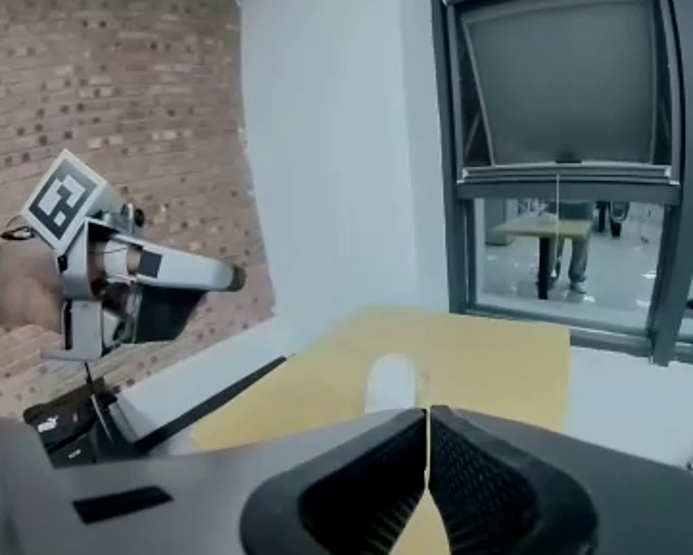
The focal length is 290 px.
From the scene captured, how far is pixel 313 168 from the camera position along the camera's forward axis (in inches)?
51.78

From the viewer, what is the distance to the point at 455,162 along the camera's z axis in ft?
3.532

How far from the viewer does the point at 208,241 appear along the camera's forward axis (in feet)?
5.382

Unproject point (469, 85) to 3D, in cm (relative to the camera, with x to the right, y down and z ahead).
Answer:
(50.2, -86.1, 104.6)

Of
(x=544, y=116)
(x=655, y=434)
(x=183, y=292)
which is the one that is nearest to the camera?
(x=183, y=292)

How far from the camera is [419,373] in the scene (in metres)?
0.555

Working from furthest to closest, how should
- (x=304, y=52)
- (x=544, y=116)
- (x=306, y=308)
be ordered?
(x=306, y=308), (x=304, y=52), (x=544, y=116)

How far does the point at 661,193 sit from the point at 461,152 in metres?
0.773

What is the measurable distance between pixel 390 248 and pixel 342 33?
90.1cm

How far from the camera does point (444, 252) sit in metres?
1.216

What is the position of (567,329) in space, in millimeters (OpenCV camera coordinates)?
(507, 132, 544)

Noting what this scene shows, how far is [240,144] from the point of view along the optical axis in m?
1.670

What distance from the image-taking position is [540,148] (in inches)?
40.86

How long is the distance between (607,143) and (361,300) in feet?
4.321

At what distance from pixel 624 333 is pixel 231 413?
1427 millimetres

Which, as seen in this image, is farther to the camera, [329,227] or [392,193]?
[329,227]

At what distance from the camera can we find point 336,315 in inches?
60.82

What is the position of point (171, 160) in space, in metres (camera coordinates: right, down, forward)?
(-0.936, -0.583, 1.420)

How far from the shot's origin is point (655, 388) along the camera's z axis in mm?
604

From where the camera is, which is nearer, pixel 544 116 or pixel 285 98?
pixel 544 116

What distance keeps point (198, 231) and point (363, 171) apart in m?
1.026

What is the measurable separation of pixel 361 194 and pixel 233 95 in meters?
1.130

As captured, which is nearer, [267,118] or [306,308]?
[267,118]
